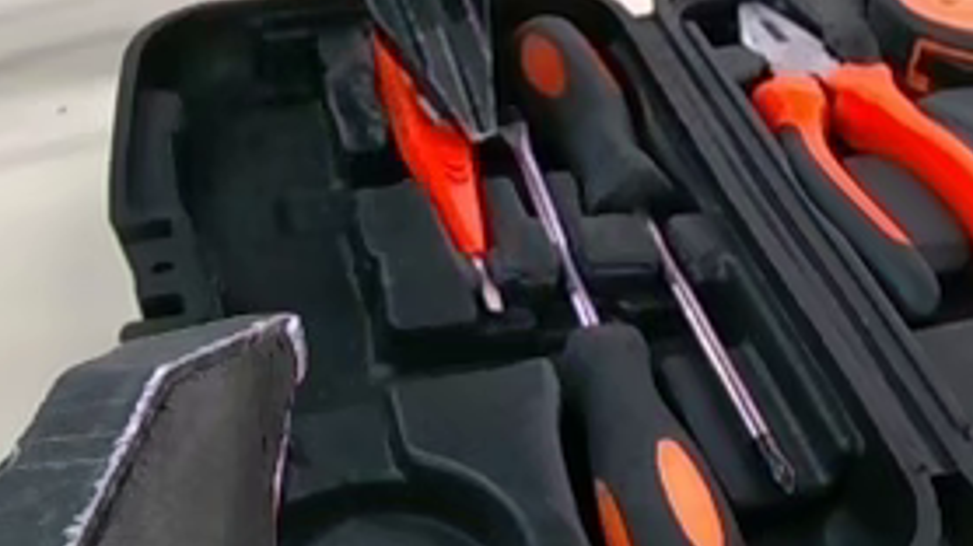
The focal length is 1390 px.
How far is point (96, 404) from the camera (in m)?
0.074
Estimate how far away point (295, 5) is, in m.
0.387
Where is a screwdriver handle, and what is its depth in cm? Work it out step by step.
Position in the image: (673, 540)
Opposite edges: (595, 505), (706, 463)
Span in the image = sqrt((706 - 595)**2 + (505 - 463)**2) = 119 px
Real span ~ 2.3 cm
Depth = focal length * real span / span in the image = 1390 * 2.3 / 119 = 26.9 cm
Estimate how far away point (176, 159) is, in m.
0.335
